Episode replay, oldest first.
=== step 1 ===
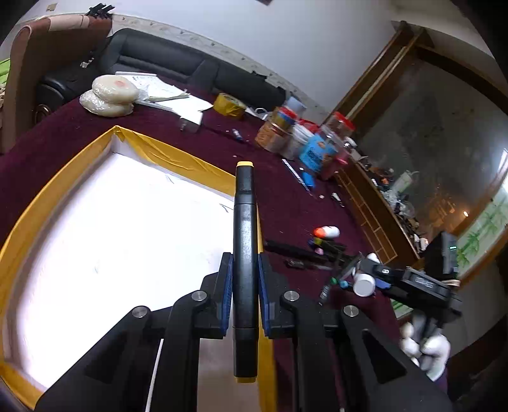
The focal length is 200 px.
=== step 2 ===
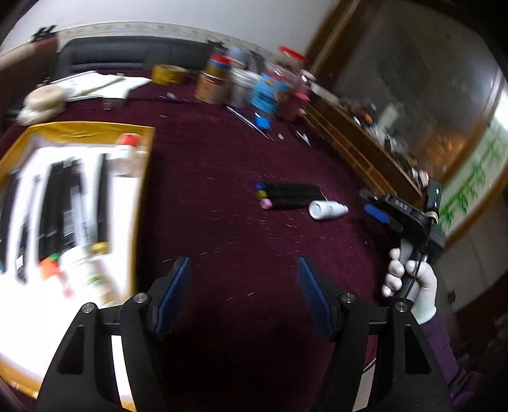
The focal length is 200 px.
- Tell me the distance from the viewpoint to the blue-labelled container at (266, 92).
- 46.5 cm
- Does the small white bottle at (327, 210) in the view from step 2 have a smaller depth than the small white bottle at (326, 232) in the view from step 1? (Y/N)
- Y
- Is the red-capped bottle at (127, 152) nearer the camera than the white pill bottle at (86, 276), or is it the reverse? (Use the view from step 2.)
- the white pill bottle
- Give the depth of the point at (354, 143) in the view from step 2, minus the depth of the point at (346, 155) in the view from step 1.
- 34.9 cm
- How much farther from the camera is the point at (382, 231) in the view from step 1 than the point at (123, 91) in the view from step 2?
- 62.1 cm
